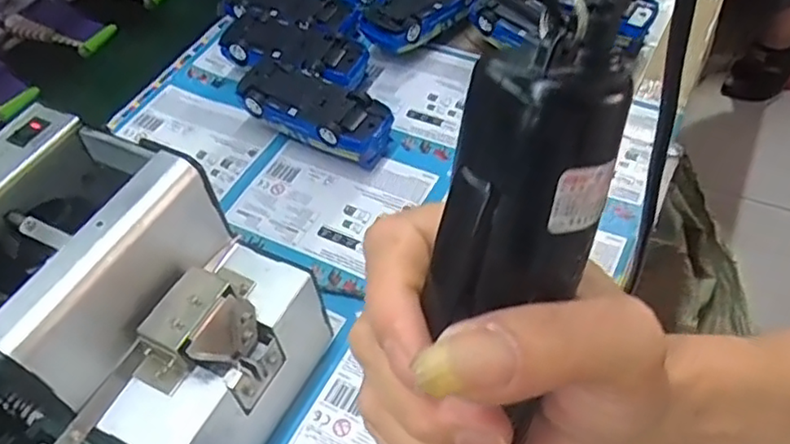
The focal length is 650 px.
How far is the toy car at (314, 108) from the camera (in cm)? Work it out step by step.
Edge pixels: (239, 82), (389, 142)
True span ~ 13.2 cm
Span in the image = sqrt((389 - 239)**2 + (142 - 82)**2) = 162 px
Depth = focal length * true span / span in the image = 650 * 13.2 / 162 = 53.0 cm
